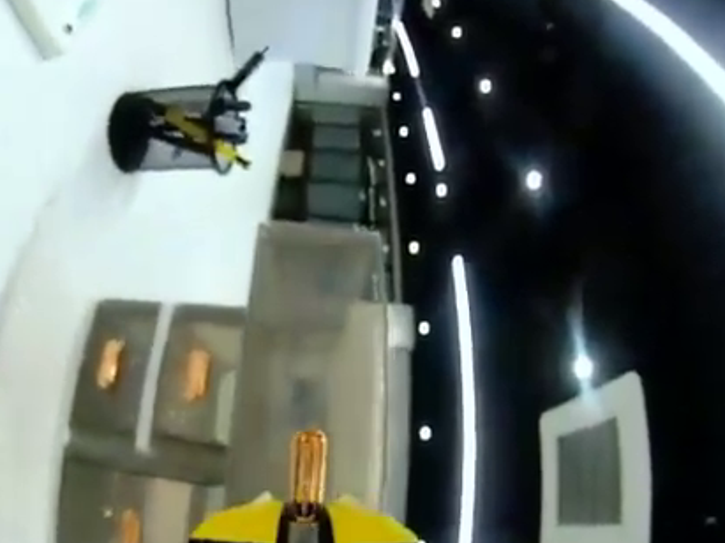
The photo places the surface at (524, 388) at a depth of 2.94m.
As the crow flies, the surface at (392, 194) to the surface at (311, 339) is 5.44m.
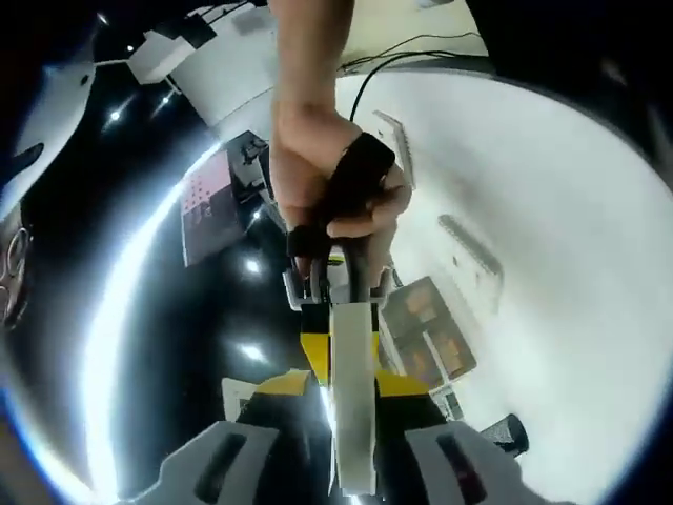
The photo places the surface at (167, 193) at a depth of 2.15m.
As the crow flies, the surface at (472, 275) to the surface at (441, 358) is 0.22m.
